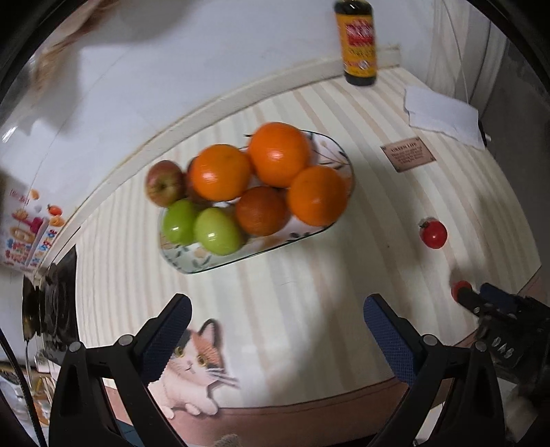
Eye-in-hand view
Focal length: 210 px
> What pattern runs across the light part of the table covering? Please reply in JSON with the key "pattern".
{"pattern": "stripes"}
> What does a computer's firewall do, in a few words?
Filters network traffic
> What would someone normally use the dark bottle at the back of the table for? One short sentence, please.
A bottle like that is normally used for storing and pouring a liquid.
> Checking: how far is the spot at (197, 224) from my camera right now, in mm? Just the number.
220
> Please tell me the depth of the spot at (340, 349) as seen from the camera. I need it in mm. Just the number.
192
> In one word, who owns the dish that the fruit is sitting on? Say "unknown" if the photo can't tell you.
Unknown
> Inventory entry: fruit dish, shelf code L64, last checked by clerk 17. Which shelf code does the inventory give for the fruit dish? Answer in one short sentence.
The shelf code for the fruit dish is L64.
